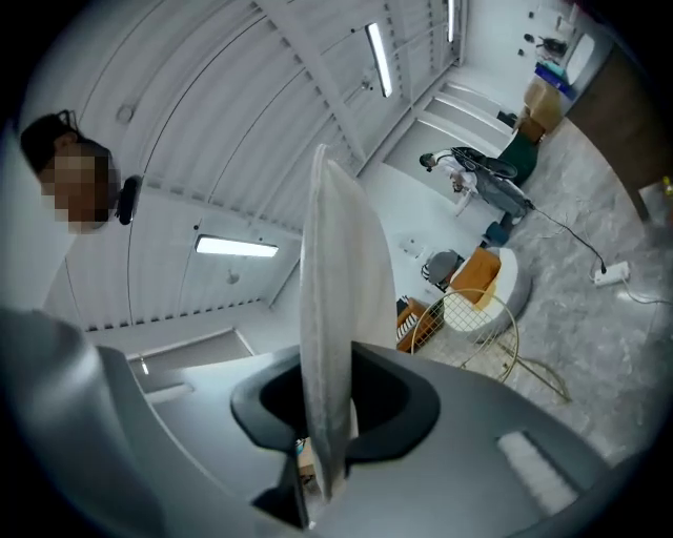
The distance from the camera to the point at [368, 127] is 250.3 cm.
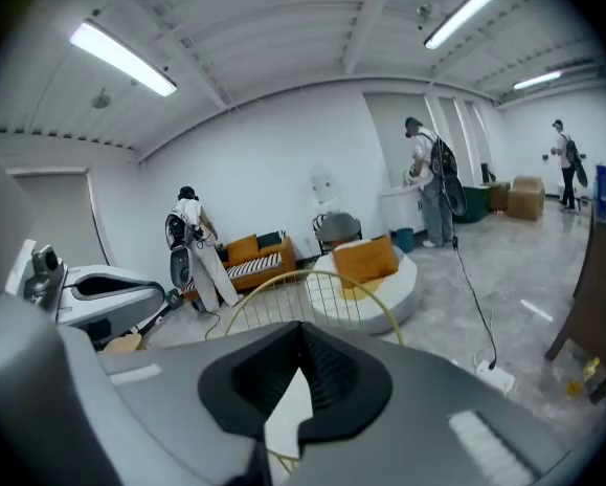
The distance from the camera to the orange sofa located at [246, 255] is 232.2 cm.
